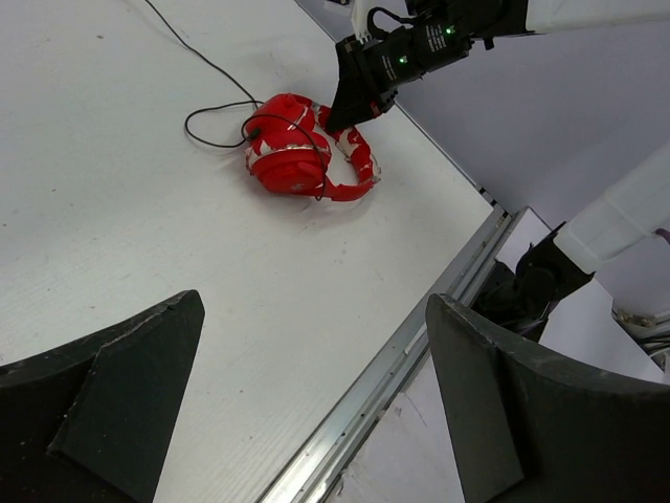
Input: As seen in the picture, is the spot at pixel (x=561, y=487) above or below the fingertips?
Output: below
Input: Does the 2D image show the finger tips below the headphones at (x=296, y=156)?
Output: yes
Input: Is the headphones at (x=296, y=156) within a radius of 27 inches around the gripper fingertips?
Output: yes
